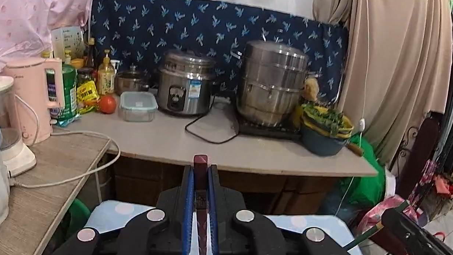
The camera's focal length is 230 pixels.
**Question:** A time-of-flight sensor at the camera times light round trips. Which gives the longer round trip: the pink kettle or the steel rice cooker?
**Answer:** the steel rice cooker

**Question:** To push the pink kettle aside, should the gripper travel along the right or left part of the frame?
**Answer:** left

